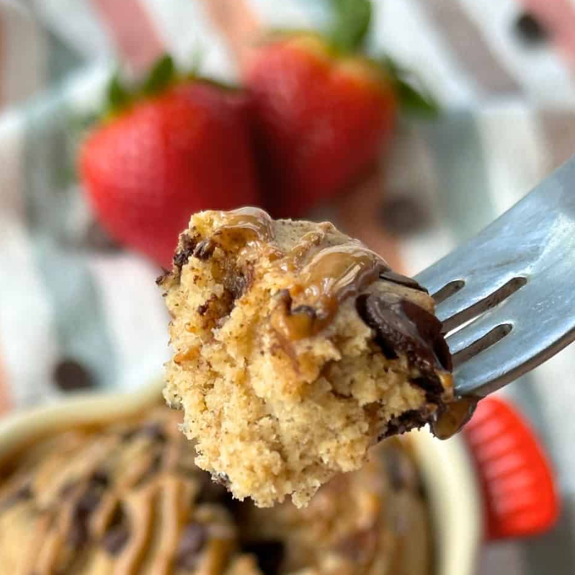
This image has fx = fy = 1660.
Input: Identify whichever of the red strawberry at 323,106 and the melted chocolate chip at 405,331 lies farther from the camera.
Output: The farther one is the red strawberry.
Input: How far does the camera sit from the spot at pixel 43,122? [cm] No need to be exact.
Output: I'd estimate 39 cm.
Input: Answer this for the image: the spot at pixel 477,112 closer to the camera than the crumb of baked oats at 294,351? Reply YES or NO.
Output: NO
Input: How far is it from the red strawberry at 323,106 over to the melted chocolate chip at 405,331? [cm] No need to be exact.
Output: Around 16 cm, point to point.
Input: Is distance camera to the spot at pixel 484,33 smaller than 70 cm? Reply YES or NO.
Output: YES
